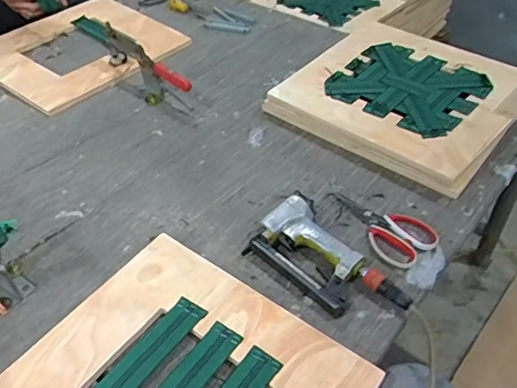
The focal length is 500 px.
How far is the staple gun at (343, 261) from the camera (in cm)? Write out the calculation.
Edge pixels: (267, 214), (407, 309)
Physical size across the view ≈ 25.3 cm
Apparent size = √((407 - 267)² + (309 - 214)²) = 169 px
Distance from the camera = focal length × physical size / apparent size = 500 × 25.3 / 169 = 74.9 cm
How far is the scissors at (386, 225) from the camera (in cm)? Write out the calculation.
Edge pixels: (328, 194), (434, 229)
Physical size across the view ≈ 18.6 cm
Apparent size = √((434 - 328)² + (229 - 194)²) = 112 px
Distance from the camera = focal length × physical size / apparent size = 500 × 18.6 / 112 = 83.0 cm
